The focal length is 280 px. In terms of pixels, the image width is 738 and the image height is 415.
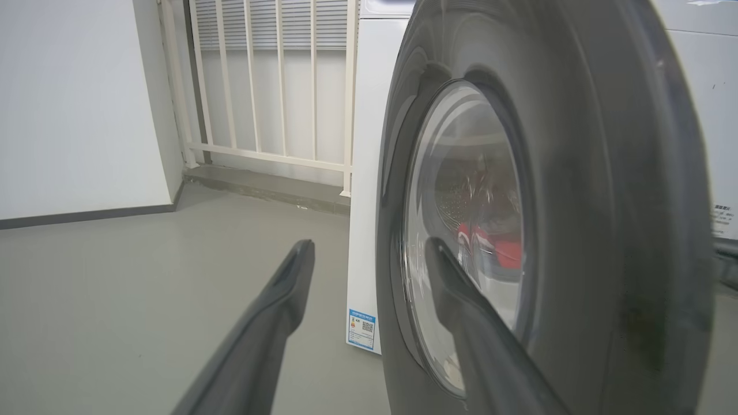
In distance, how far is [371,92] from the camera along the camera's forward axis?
1.522ft

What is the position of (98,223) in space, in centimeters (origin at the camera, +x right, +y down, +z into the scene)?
(-126.4, -0.5, 125.5)

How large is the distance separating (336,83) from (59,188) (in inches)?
53.42

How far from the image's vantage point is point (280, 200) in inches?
54.65

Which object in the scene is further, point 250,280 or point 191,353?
point 250,280

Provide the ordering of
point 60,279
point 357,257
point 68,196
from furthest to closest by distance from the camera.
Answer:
1. point 68,196
2. point 60,279
3. point 357,257

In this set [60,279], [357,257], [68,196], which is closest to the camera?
[357,257]

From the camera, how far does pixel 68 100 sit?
110.1 cm

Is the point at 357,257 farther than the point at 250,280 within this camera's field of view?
No

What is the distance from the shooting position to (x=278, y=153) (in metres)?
1.414

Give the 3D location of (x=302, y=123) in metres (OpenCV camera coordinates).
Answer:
(-0.319, -0.485, 1.330)

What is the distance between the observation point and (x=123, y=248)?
107.9 centimetres

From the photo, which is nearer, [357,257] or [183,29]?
[357,257]

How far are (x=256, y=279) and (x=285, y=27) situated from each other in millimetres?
1063

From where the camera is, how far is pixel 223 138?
4.760 ft

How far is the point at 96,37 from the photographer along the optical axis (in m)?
1.049

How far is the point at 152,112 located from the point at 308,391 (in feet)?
4.453

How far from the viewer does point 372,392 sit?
0.633 metres

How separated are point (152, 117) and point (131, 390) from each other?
3.794 ft

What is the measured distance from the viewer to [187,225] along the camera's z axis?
1.281 meters

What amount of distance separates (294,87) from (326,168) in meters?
0.392

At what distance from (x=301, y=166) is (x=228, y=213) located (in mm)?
430

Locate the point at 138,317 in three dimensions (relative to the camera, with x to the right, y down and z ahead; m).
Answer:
(-0.648, 0.262, 0.765)
